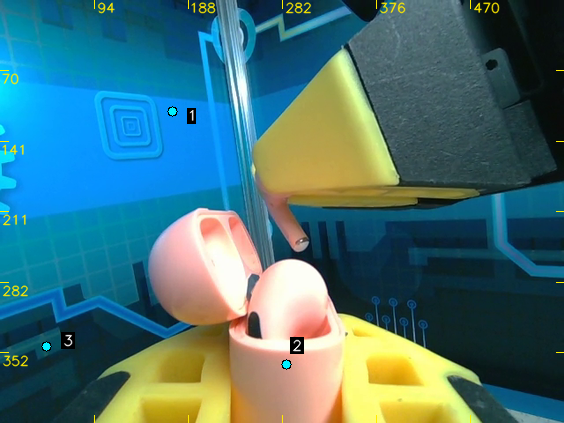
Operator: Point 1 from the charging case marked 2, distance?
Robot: 69.7 cm.
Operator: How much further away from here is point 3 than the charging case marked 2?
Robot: 43.0 cm.
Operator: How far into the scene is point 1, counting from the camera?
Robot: 67.8 cm.
